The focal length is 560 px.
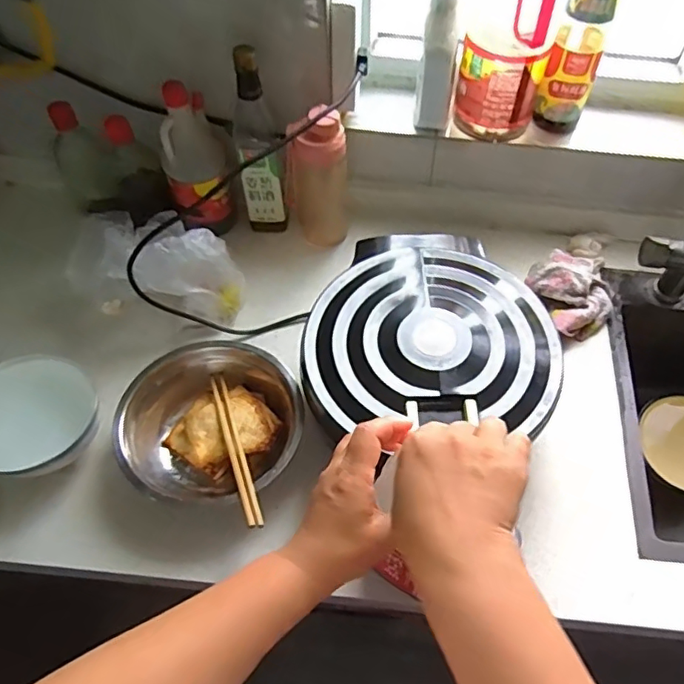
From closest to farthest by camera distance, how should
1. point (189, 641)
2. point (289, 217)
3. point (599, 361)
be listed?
point (189, 641)
point (599, 361)
point (289, 217)

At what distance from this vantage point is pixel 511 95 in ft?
2.525

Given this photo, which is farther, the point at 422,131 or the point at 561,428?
the point at 422,131

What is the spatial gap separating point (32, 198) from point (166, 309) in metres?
0.513

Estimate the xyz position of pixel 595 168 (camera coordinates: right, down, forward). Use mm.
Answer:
(388, -260, 866)

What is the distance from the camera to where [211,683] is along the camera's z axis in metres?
0.329

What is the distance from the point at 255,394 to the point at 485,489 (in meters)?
0.467

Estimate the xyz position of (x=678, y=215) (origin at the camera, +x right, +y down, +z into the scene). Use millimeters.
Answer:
(519, -191, 859)

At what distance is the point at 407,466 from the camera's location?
334 millimetres

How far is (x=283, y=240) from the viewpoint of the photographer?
3.091 feet

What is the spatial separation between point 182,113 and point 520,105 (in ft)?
1.484

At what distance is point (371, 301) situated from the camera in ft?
2.237

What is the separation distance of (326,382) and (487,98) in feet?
1.490

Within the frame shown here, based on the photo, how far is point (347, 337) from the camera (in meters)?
0.652

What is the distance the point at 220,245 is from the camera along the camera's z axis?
0.780 metres

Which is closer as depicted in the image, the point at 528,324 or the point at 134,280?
the point at 528,324

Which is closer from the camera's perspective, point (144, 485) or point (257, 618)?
point (257, 618)

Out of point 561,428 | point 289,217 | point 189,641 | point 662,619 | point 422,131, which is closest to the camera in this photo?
point 189,641

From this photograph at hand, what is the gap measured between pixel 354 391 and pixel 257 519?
0.553 ft

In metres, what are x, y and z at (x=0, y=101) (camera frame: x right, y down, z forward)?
(-0.523, -0.363, 0.951)

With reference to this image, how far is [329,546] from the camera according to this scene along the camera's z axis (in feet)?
1.228

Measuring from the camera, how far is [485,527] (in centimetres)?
30.1

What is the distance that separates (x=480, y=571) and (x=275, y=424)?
448mm
